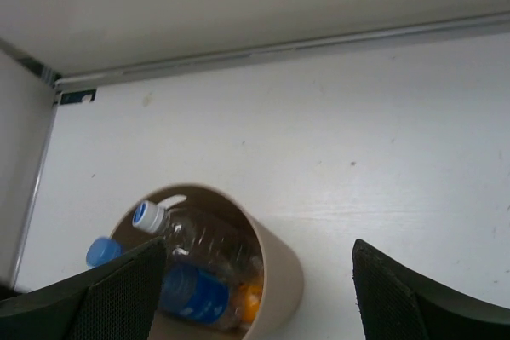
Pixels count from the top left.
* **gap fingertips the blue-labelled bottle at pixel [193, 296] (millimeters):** 280
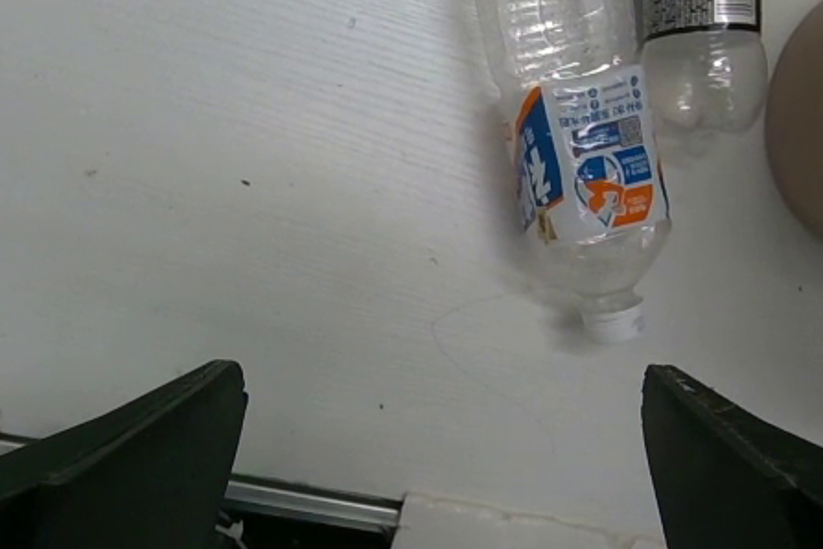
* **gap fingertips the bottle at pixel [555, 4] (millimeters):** 227
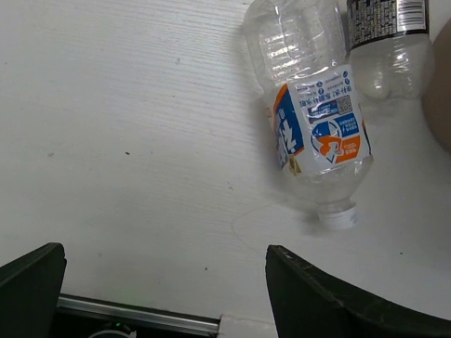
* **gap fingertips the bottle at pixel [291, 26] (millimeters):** 217
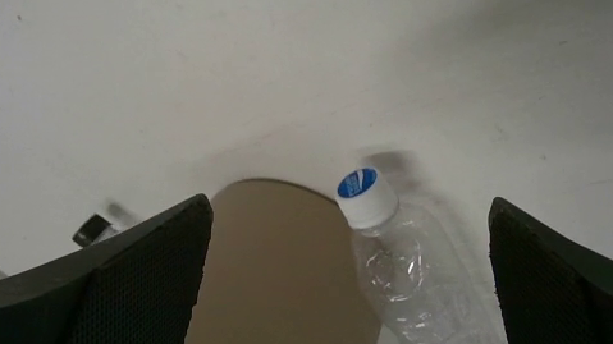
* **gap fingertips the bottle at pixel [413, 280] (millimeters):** 173
